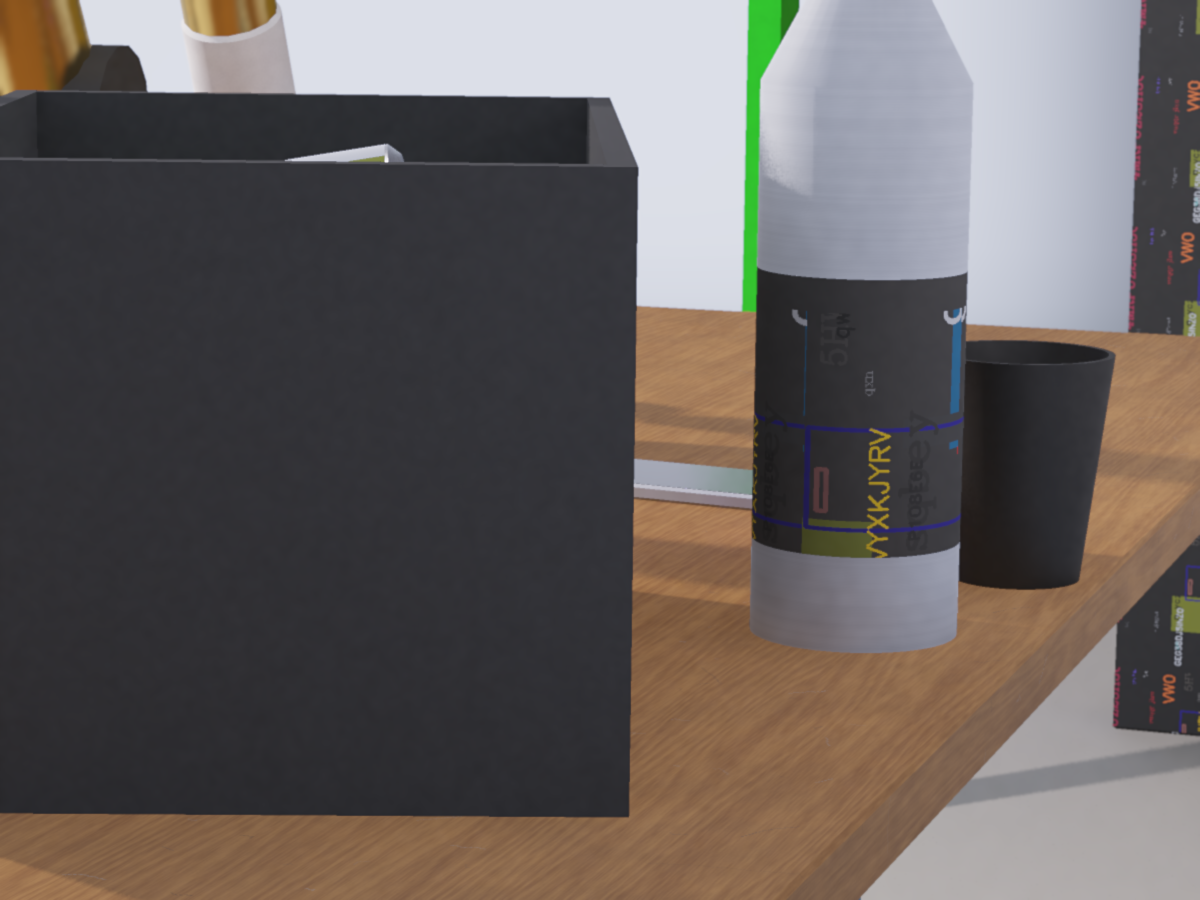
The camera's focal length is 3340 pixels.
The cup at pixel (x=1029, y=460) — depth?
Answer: 1.49 m.
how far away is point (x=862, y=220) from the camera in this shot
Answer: 1.35 m.
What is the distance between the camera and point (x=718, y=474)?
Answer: 1.75 m.
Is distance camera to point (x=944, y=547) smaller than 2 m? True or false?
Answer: True.
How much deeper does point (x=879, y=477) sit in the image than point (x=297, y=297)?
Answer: 0.27 m.
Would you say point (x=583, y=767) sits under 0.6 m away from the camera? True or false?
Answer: False.
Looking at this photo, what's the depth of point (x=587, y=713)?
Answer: 1.12 m.
